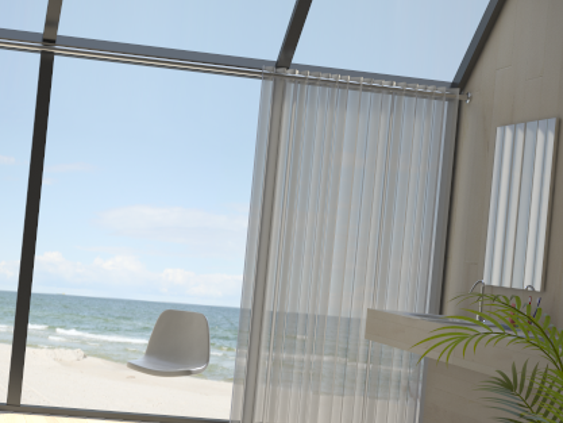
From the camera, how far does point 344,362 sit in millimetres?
7031

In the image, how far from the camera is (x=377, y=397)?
23.4 feet

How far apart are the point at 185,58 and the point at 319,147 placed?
93cm

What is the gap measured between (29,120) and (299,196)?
34.4 feet

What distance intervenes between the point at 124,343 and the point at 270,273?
34.1ft

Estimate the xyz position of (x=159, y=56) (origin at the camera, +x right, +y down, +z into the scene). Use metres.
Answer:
(-0.70, -0.89, 6.85)

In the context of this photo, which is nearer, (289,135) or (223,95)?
(289,135)

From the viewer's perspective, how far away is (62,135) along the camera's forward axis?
1685cm

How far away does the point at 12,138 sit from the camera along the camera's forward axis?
54.7ft

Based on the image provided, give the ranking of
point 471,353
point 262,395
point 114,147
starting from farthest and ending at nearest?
point 114,147, point 262,395, point 471,353

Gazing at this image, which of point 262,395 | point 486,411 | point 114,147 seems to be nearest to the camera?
point 486,411

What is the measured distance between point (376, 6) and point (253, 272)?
11.1 metres

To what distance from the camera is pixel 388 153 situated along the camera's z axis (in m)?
7.15

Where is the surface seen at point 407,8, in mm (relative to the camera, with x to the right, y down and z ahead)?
(1752, -2869, 17333)

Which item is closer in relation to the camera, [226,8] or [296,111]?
[296,111]

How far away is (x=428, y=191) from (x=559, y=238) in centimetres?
126

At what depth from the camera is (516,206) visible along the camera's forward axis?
6.51 m

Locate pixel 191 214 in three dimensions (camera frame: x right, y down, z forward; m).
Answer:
(-1.30, 0.04, 17.14)

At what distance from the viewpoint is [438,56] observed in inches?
681

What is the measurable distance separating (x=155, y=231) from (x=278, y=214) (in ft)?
33.8

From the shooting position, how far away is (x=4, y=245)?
16.6 metres

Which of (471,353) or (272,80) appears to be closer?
(471,353)

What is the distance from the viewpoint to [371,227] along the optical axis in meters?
7.14
